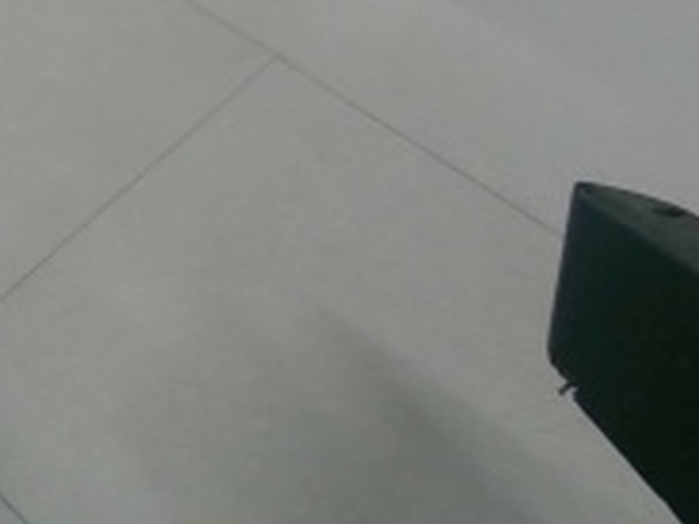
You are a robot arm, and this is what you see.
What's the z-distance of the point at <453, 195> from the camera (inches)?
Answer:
6
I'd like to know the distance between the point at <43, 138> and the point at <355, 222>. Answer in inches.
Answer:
2
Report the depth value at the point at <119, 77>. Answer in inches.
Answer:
6
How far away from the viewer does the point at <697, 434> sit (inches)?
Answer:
3
